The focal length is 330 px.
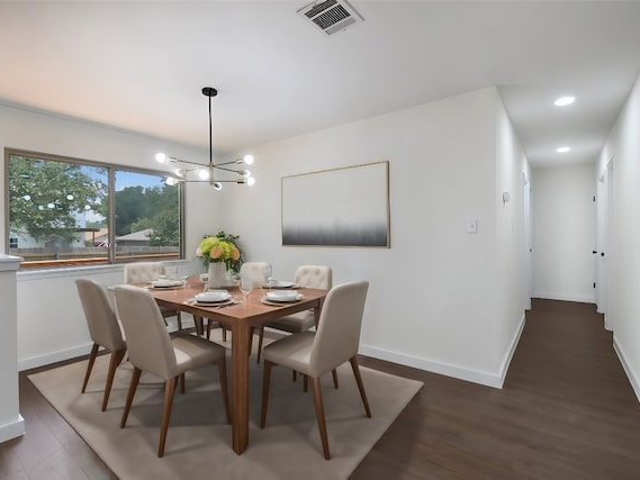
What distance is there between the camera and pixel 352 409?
225 cm

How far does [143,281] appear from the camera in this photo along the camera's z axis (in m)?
3.18

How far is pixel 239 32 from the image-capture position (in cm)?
191

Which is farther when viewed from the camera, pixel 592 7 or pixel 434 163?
pixel 434 163

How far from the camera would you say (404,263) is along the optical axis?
317 centimetres

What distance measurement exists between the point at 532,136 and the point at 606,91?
4.23 ft

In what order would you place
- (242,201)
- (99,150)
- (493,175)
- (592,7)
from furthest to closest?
(242,201), (99,150), (493,175), (592,7)

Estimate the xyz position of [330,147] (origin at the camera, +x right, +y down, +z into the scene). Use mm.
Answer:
(107, -1033, 3651)

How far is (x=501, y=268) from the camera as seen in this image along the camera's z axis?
2.84 metres

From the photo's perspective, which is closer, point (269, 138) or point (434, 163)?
point (434, 163)

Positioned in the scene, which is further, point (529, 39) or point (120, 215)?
point (120, 215)

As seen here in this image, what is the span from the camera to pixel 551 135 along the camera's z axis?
4018mm

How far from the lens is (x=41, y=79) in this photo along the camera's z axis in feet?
7.92

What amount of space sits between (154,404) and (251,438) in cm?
87

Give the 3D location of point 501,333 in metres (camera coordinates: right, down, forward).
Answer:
(1.52, 0.79, 2.79)

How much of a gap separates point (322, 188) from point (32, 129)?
287 centimetres

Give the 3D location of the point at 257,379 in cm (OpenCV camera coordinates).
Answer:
(-54, 118, 275)

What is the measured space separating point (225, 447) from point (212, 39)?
2415 mm

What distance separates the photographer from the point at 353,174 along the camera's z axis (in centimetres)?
345

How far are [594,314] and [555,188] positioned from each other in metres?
2.28

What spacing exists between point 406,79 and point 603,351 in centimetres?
340

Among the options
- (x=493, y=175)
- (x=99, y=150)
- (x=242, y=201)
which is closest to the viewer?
(x=493, y=175)

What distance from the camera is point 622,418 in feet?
7.17
